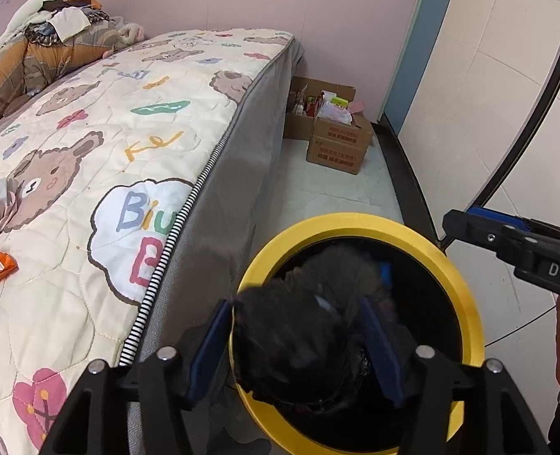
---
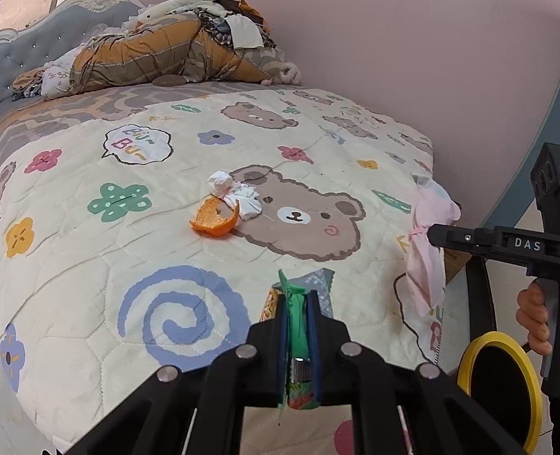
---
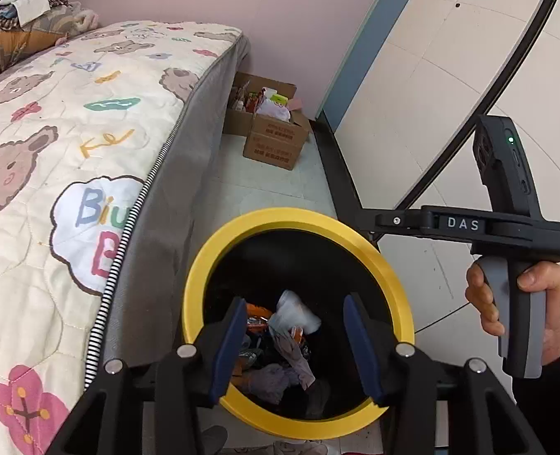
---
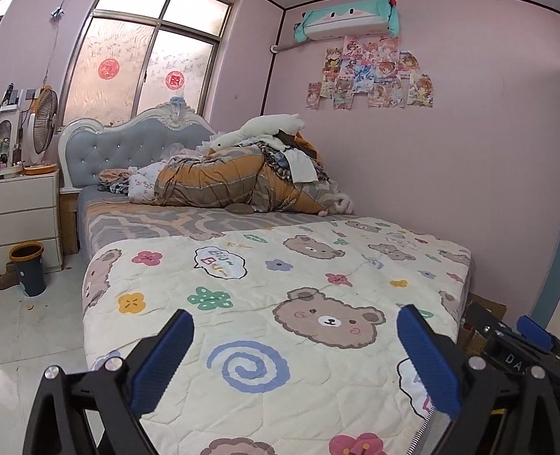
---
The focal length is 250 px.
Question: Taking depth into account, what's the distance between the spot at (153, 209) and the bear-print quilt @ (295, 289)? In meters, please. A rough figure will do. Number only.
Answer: 0.98

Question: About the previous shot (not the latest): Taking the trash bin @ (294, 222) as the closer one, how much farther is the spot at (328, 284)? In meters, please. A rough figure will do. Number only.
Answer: 0.06

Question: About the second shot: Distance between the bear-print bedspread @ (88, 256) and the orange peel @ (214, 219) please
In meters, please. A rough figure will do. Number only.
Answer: 0.16

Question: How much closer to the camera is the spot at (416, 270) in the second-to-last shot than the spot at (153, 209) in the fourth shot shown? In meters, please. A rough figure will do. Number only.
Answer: 0.56

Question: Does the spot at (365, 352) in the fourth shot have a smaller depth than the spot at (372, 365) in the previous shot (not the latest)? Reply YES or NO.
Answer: NO

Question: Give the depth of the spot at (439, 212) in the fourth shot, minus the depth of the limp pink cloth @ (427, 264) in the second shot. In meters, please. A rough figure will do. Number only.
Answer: 1.37

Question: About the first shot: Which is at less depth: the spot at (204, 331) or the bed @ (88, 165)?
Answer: spot at (204, 331)

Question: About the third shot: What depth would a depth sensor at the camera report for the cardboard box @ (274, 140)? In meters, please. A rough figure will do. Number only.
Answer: 1.21

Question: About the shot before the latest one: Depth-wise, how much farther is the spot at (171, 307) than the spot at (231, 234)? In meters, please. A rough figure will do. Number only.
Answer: 0.06

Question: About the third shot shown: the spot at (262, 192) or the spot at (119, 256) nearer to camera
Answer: spot at (119, 256)

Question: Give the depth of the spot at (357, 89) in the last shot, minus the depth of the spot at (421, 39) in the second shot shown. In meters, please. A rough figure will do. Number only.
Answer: 0.81

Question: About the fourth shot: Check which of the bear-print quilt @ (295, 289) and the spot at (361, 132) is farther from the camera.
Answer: spot at (361, 132)

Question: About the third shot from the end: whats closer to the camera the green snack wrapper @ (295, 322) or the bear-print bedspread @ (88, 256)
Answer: green snack wrapper

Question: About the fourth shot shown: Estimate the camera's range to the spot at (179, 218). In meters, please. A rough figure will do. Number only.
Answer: 1.14

